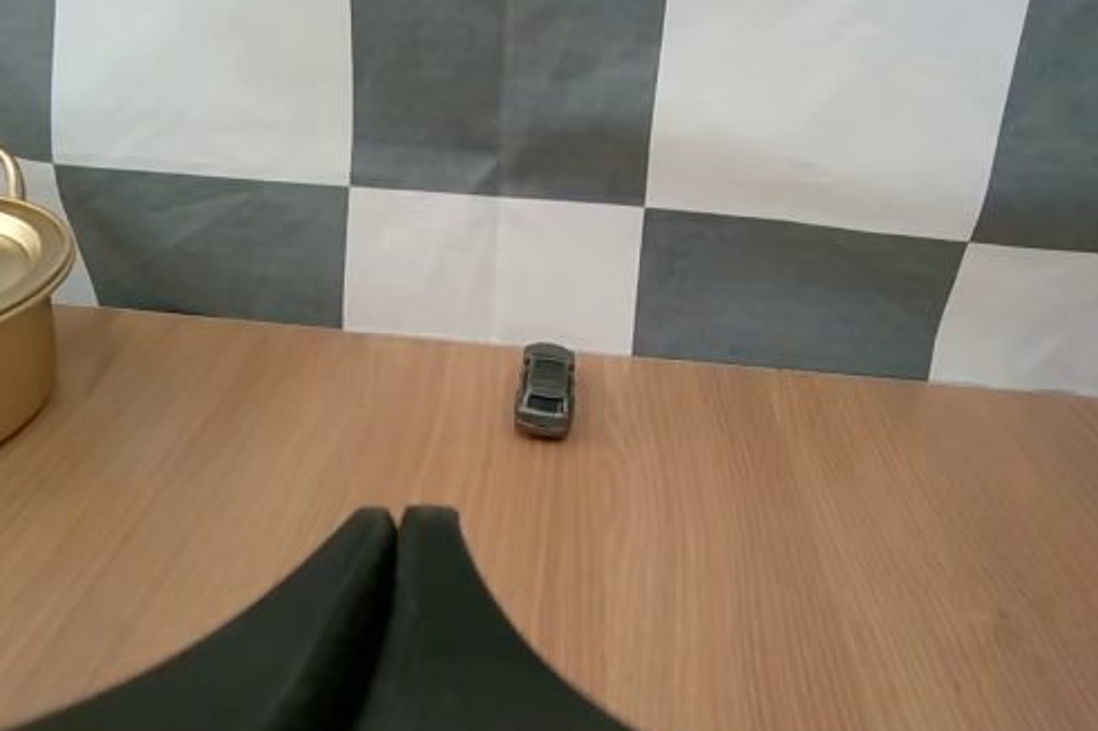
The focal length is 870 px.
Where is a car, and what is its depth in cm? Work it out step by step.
Location: (549, 365)
Opposite edges: (517, 390), (573, 390)
Size in pixels = 573 - 517 = 56 px
Real size ~ 2.5 cm
Depth = focal length * real size / size in pixels = 870 * 2.5 / 56 = 38.8 cm
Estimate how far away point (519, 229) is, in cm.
46.3
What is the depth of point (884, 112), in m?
0.408
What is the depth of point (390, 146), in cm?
45.8
